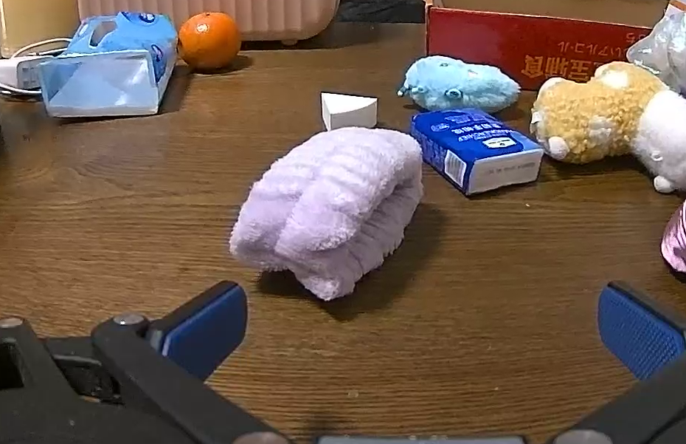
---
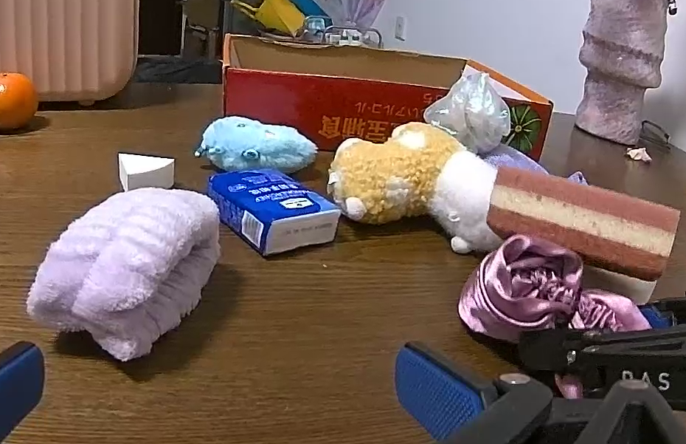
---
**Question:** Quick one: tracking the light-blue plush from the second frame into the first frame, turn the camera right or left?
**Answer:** right

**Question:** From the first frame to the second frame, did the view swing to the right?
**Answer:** yes

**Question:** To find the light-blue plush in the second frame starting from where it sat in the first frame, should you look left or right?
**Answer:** left

